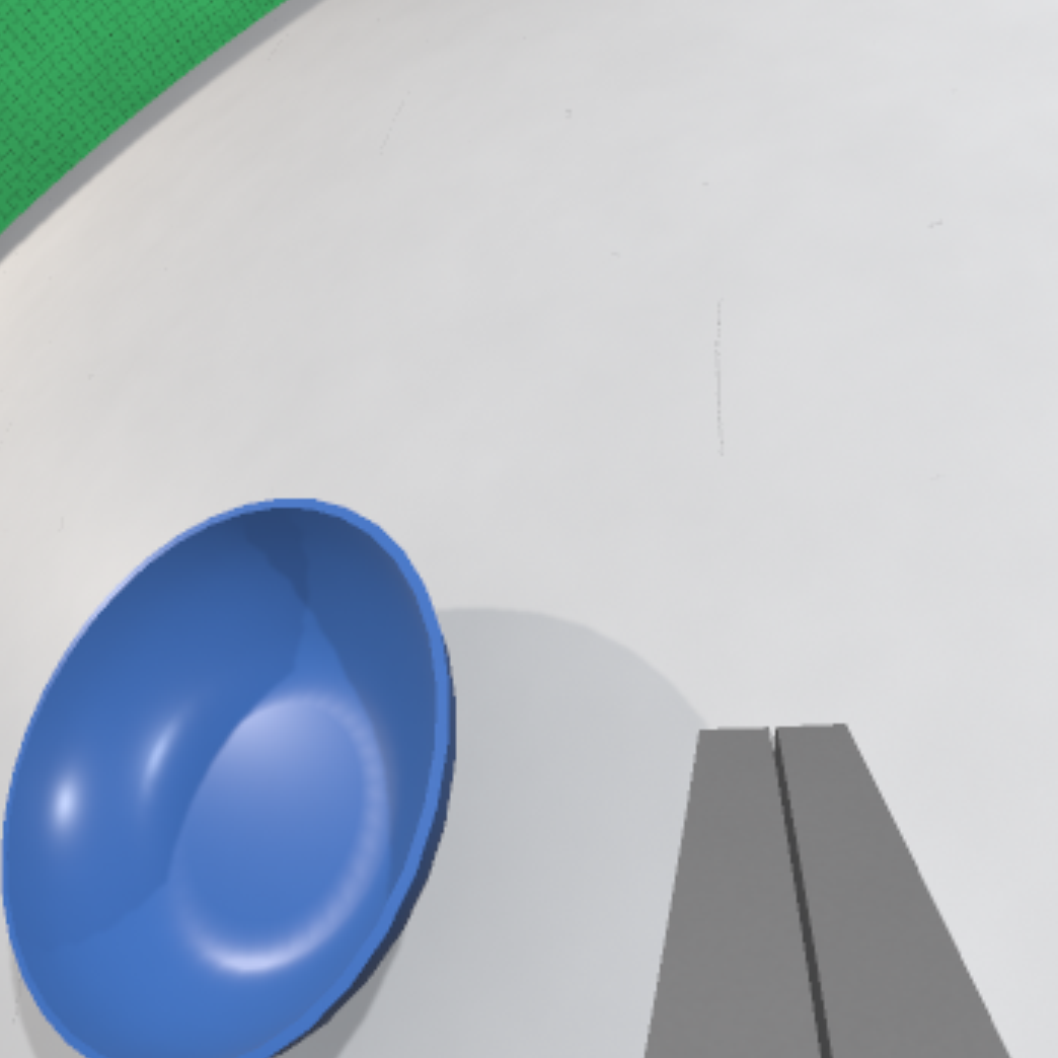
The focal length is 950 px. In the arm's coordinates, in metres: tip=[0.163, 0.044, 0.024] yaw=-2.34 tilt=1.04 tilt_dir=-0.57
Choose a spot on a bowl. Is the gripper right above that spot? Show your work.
Bowl: at (229, 795)
Spot straight below the gripper: (873, 898)
Error right in the image ≈ -0.166 m
Error up in the image ≈ 0.035 m
Image right, in the arm's axes = (cos(yaw), sin(yaw)) = (cos(-2.34), sin(-2.34)) = (-0.696, -0.718)
Image up, in the arm's axes = (-sin(yaw), cos(yaw)) = (0.718, -0.696)
Move = error right * image right + error up * image up = -0.166 * (-0.696, -0.718) + 0.035 * (0.718, -0.696) = (0.141, 0.095) m
Goal = tip + move = (0.163, 0.044) + (0.141, 0.095) = (0.304, 0.139) m
Distance to move = sqrt(0.141^2 + 0.095^2) = 0.170 m
Lined up (within 0.02 m)? 0.170 >= 0.02, so no
